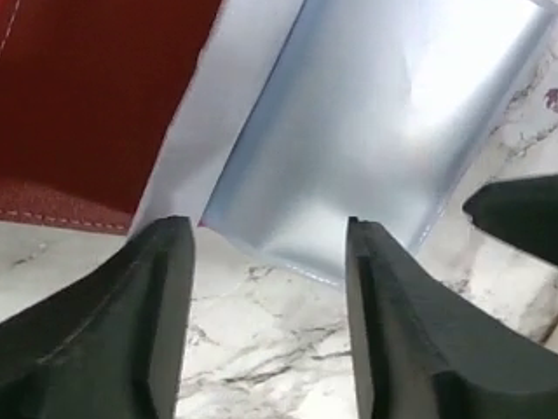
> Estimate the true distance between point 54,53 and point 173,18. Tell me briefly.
They're about 0.028 metres apart.
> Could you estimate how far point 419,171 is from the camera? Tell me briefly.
Looks like 0.179 metres.
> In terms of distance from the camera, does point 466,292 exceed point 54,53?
Yes.
